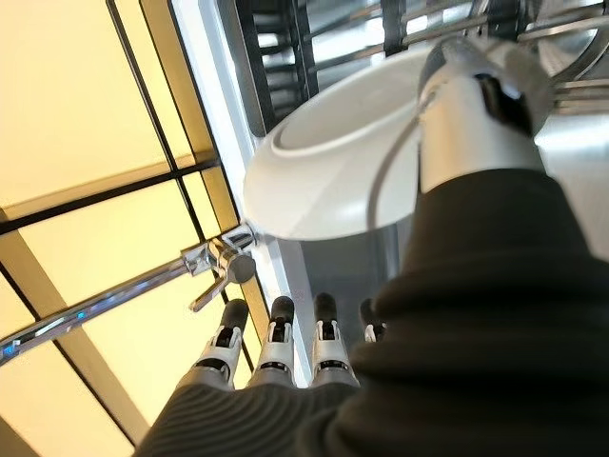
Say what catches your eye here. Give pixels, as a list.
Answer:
- chrome faucet (215, 267)
- white plate (324, 181)

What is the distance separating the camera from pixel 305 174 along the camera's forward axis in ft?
0.510

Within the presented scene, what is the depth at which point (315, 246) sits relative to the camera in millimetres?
459

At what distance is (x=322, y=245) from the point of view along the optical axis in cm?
46.2
